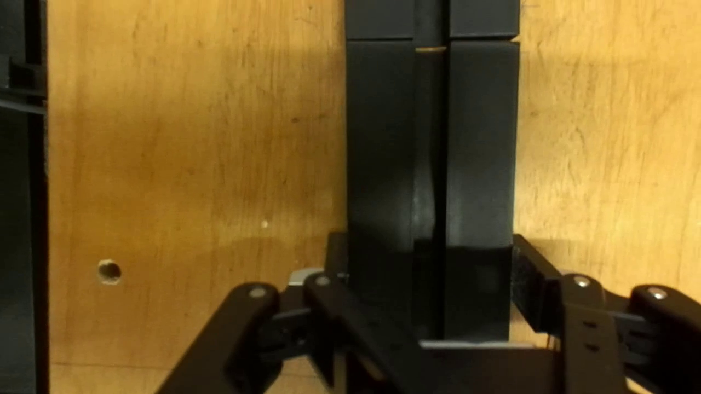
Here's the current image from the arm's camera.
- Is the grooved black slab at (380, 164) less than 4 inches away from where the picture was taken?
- no
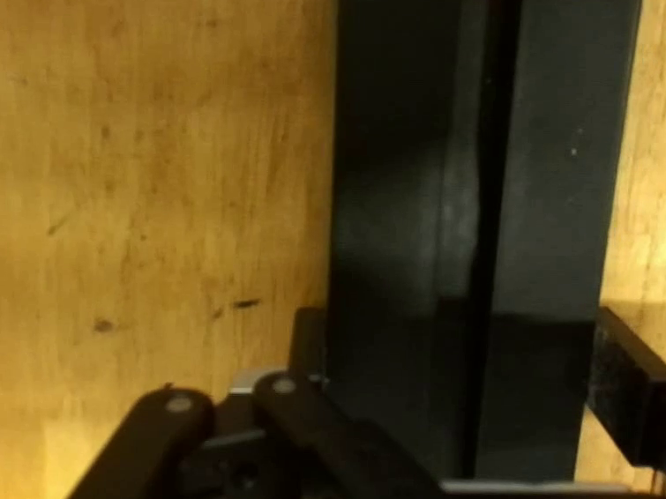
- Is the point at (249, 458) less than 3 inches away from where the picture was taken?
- no
